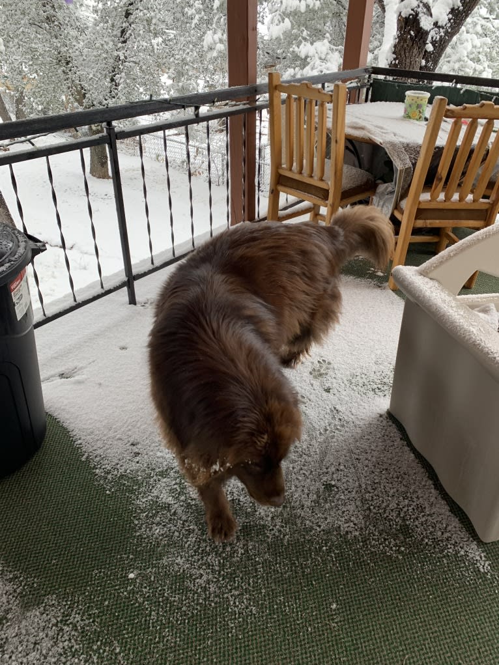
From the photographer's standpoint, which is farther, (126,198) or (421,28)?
(126,198)

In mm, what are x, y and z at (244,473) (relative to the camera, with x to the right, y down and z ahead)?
(-11, 310, 984)

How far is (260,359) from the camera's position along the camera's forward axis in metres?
1.02

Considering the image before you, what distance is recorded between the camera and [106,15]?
634 cm

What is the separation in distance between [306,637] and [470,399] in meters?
0.73

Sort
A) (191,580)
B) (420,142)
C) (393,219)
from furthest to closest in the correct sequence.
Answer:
(393,219) > (420,142) > (191,580)

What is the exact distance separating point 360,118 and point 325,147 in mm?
497

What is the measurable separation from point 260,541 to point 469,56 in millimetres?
9455

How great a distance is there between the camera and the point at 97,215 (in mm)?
7047

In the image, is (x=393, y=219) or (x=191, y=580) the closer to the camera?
(x=191, y=580)

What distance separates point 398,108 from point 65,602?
3.45 meters

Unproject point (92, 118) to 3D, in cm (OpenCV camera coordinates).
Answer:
(-64, -87, 181)

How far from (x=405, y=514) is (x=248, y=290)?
2.70ft

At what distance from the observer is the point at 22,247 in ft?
4.04

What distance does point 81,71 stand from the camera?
21.3ft

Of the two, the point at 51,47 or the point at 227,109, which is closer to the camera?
the point at 227,109

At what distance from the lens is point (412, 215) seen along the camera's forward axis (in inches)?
90.0

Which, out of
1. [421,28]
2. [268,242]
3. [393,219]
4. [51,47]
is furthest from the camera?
[51,47]

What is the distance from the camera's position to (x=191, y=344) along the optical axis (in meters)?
1.04

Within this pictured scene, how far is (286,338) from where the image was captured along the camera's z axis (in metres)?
1.52

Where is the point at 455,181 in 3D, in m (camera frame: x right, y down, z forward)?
(1.00, -0.73, 2.16)

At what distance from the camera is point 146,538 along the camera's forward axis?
1263 mm

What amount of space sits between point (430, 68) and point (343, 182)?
4057mm
